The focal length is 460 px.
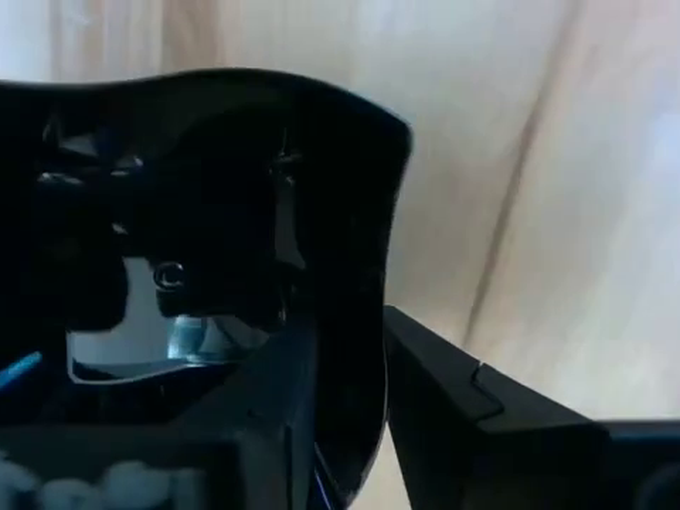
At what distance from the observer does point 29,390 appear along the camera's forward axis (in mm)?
107

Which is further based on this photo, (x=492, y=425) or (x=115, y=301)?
(x=115, y=301)

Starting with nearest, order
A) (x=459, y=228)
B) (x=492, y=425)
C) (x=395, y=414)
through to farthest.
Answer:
(x=492, y=425)
(x=395, y=414)
(x=459, y=228)

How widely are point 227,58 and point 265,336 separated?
6.6 cm

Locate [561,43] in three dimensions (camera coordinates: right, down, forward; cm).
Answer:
(4.6, -4.4, 9.8)

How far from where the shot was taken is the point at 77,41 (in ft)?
0.35

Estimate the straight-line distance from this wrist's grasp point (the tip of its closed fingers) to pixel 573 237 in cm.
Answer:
5.5

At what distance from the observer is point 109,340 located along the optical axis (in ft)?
0.35

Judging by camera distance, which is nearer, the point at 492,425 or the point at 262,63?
the point at 492,425

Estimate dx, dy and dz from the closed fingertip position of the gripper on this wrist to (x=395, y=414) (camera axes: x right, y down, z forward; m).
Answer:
(0.007, 0.013, -0.019)

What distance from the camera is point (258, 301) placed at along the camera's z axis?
107 mm

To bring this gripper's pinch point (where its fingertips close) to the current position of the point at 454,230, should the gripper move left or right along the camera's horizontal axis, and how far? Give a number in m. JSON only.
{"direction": "right", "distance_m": 0.023}

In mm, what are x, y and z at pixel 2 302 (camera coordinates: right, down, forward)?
(-78, 11, 102)

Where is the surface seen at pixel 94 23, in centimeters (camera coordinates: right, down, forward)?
(-5.9, -5.5, 10.6)

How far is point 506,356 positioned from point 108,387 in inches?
3.94

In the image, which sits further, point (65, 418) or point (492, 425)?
point (65, 418)

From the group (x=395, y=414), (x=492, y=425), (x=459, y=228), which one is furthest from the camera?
(x=459, y=228)

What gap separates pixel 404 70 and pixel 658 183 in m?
0.06

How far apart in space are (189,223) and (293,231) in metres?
0.02

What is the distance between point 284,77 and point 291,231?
0.04 meters

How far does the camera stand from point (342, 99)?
10.2 cm

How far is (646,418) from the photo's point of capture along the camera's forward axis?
0.12 metres

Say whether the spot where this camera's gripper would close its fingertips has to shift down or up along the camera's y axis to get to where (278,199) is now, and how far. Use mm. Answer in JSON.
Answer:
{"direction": "up", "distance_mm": 31}

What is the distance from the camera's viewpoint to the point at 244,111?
0.10 metres

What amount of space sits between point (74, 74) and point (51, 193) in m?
0.03

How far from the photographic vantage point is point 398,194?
0.11 m

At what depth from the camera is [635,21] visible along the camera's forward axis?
9.5 centimetres
